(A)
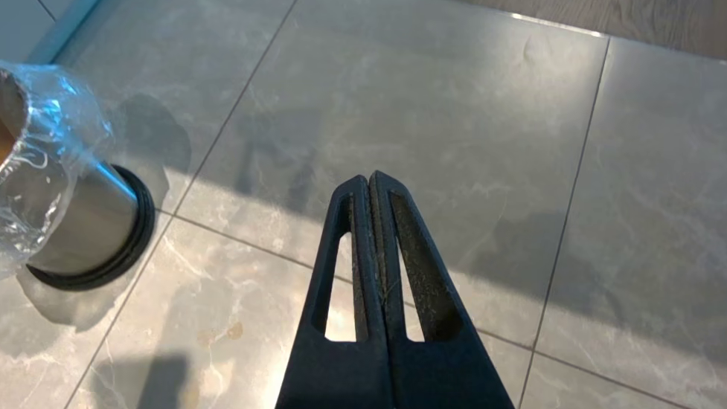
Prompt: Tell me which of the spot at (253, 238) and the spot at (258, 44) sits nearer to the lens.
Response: The spot at (253, 238)

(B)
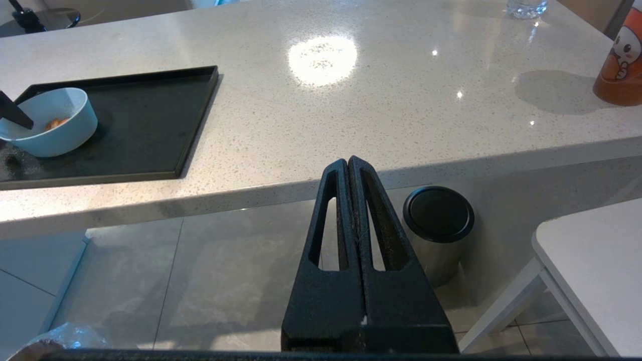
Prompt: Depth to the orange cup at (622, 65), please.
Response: Approx. 384mm

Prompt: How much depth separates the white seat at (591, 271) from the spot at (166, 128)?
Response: Approx. 74mm

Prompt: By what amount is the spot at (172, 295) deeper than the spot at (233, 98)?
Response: Approx. 669mm

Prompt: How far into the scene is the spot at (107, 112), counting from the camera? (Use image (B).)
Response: Approx. 512mm

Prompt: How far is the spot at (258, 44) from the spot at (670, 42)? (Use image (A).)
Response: Approx. 743mm

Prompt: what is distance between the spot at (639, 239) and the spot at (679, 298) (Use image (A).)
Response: Approx. 96mm

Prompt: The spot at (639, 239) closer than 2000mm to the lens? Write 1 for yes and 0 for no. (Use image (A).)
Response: 1

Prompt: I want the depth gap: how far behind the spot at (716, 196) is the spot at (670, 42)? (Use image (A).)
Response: Approx. 118mm

